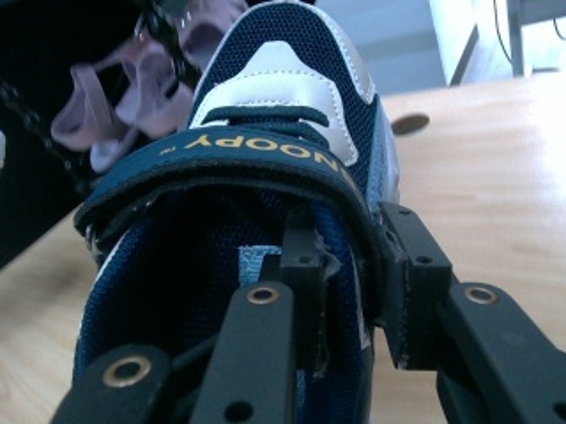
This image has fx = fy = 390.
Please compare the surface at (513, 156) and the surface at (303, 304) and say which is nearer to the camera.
The surface at (303, 304).

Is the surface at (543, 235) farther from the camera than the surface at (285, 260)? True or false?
True.

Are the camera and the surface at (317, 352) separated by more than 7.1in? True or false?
False.

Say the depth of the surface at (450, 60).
64.8in.

